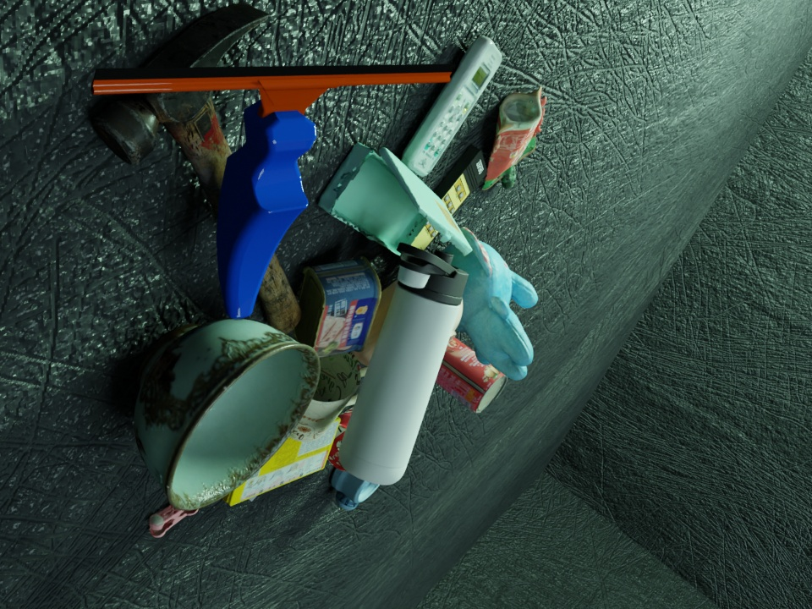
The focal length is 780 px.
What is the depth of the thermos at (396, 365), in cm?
73.9
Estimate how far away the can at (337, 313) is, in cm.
72.9
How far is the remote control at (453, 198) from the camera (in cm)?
84.9
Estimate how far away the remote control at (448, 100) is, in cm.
71.6
